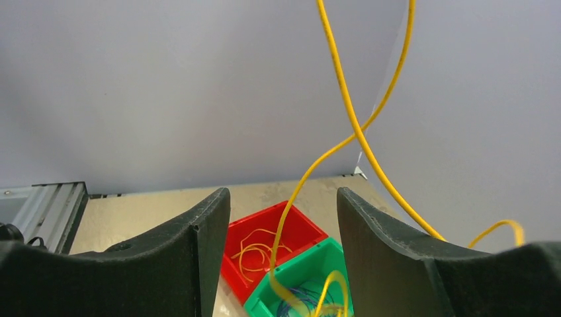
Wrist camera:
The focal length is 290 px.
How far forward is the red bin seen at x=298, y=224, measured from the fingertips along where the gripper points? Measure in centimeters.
17.5 centimeters.
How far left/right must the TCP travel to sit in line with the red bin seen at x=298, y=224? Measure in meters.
Right 0.025 meters.
